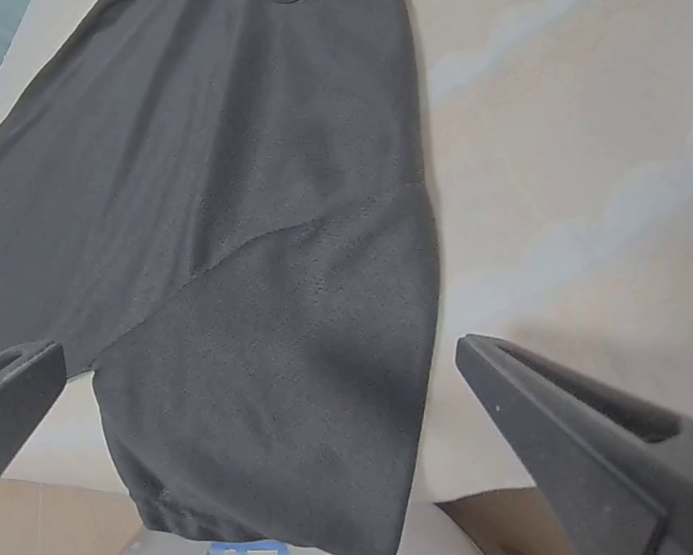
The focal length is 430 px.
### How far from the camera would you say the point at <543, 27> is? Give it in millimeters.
It's about 134mm away.

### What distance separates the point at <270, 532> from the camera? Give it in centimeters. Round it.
15cm from the camera.

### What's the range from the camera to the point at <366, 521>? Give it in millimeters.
144mm from the camera.

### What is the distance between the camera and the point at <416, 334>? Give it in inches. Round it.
5in or so.

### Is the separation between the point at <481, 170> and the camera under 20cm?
yes

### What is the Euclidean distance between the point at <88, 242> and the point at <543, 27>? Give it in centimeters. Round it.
It's about 27cm.

